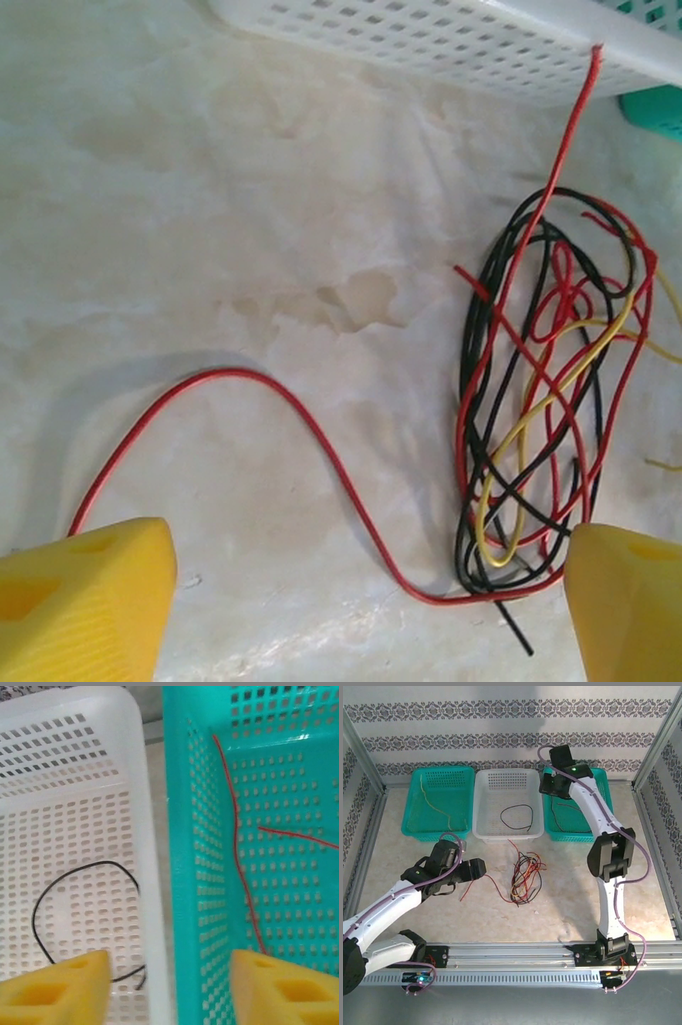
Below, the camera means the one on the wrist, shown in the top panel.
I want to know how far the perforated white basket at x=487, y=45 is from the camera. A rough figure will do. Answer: Approximately 0.22 metres.
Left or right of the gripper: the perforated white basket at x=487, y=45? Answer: Right, no doubt.
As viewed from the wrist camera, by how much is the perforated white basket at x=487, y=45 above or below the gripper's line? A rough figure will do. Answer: 0.08 metres up in the tool frame.
